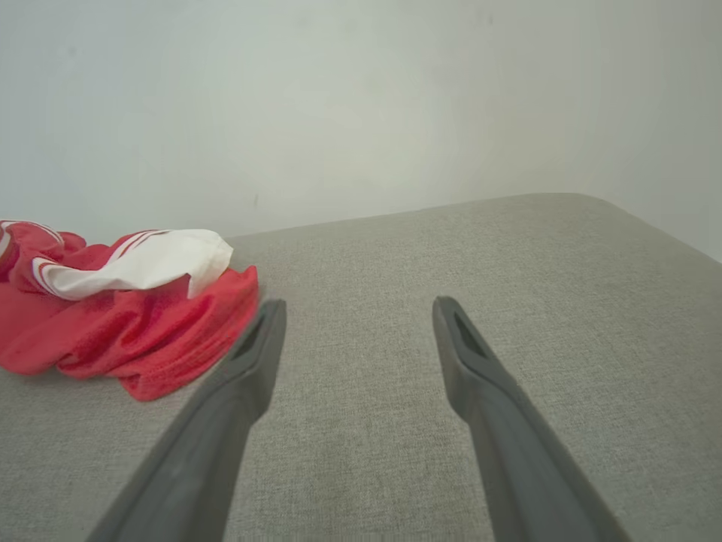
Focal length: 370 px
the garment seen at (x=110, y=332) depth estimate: 23.7 cm.
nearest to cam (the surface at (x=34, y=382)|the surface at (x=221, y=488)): The surface at (x=221, y=488).
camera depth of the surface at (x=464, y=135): 56.8 cm.
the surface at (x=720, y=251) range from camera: 65.1 cm.
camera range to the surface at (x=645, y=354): 20.7 cm.
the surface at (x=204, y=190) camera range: 59.9 cm.
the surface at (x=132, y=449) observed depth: 20.1 cm.
